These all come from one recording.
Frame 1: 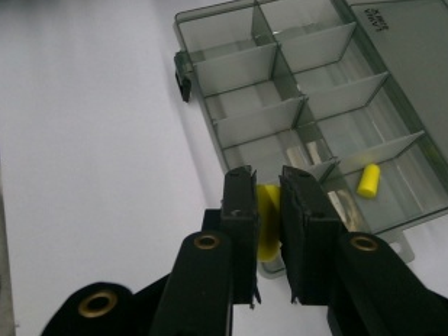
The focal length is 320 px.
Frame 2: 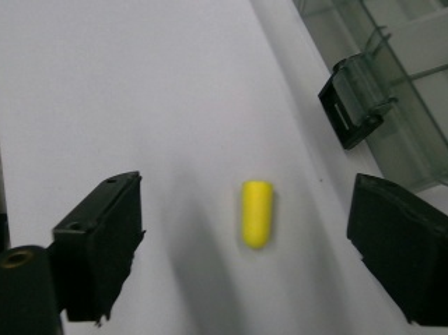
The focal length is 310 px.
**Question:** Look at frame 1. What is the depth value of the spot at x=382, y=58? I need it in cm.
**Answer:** 22.3

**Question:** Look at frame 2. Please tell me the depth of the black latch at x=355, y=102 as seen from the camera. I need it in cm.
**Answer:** 10.7

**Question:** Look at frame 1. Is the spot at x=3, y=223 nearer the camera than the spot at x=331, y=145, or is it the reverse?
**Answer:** spot at x=331, y=145

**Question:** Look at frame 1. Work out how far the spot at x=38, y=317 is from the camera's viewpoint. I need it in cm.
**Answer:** 20.1

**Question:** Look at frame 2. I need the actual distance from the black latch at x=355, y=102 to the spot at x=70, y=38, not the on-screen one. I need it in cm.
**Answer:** 14.2

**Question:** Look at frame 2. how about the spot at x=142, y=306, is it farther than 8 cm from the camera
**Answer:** Yes

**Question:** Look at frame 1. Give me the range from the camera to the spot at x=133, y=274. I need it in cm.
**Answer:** 20.8

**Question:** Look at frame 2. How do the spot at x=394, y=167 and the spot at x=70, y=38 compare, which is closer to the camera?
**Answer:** spot at x=394, y=167

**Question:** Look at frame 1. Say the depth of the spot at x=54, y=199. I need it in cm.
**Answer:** 22.8

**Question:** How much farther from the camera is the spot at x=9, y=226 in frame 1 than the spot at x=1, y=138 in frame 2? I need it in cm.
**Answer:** 8.1

